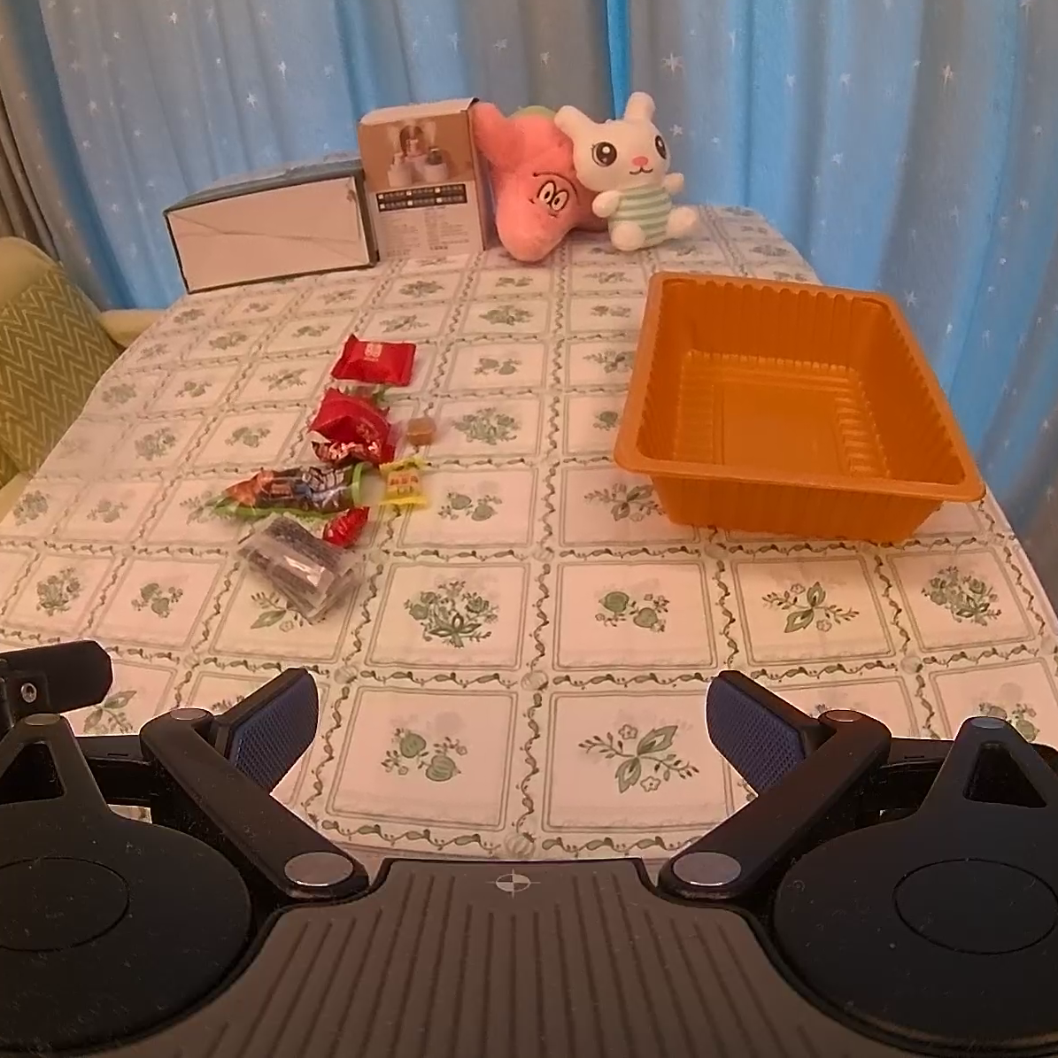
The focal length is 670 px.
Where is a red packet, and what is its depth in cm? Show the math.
Pixel: (373, 361)
Edges: (338, 357), (414, 366)
Span in the image = sqrt((414 - 338)^2 + (366 - 357)^2) = 77 px
Actual span ≈ 6.6 cm
Depth = focal length * actual span / span in the image = 670 * 6.6 / 77 = 57.4 cm
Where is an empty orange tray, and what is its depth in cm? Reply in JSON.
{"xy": [793, 413], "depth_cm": 47.0}
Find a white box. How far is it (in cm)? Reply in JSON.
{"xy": [275, 231], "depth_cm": 73.1}
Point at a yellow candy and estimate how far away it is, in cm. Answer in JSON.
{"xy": [405, 483], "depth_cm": 43.6}
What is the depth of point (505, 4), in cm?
74.4
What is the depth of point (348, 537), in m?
0.41
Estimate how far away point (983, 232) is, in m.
0.73
